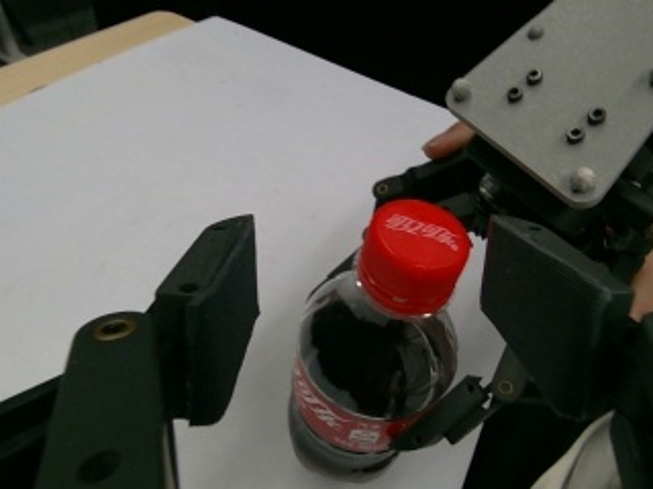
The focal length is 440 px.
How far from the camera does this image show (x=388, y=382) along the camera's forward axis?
15.1 cm

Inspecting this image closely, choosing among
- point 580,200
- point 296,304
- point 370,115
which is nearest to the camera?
point 580,200

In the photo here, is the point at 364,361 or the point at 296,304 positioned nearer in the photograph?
the point at 364,361

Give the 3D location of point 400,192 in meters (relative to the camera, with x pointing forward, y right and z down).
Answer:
(0.197, 0.033, -0.023)

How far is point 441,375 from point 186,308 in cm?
11.1

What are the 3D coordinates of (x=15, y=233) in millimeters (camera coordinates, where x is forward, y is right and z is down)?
(332, -229, -8)

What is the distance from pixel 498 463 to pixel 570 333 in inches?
9.09

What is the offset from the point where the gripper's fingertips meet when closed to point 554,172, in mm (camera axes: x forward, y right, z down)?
(1, 45, -21)

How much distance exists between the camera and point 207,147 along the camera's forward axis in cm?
42.3

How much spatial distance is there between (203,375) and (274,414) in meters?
0.210

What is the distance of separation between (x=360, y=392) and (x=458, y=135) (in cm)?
11.0

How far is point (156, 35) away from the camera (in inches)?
22.27

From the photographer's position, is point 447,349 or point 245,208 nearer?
point 447,349

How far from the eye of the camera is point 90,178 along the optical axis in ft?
1.240

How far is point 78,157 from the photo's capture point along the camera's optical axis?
1.284 feet

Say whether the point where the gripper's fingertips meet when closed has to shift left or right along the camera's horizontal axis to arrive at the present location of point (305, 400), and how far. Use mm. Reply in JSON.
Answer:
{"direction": "left", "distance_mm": 22}

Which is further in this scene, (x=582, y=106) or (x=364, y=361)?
(x=364, y=361)

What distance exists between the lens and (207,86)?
49.0 cm

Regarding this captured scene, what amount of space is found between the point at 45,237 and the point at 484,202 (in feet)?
1.028

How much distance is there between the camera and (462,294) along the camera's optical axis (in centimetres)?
35.0

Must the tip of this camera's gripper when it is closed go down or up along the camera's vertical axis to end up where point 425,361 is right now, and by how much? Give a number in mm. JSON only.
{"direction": "down", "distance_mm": 39}

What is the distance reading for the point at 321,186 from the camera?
41.0cm

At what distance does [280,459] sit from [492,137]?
0.215 m

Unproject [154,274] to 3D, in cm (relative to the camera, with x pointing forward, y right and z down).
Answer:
(32.5, -12.5, 2.2)

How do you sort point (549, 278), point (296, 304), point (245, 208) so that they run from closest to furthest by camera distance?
point (549, 278)
point (296, 304)
point (245, 208)

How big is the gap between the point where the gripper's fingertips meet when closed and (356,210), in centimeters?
28.6

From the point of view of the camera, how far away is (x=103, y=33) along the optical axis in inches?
21.88
